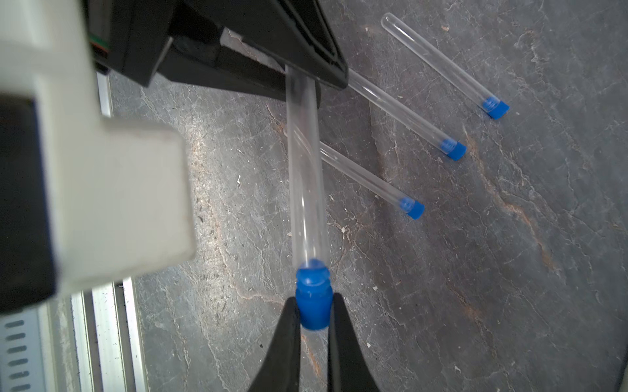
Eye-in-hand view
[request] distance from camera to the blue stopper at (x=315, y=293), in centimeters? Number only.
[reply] 8.7
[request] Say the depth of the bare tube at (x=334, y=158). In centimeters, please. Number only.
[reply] 23.4
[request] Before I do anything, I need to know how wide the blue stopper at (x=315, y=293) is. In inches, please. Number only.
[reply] 0.6
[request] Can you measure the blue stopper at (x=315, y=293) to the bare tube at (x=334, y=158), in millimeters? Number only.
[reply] 164
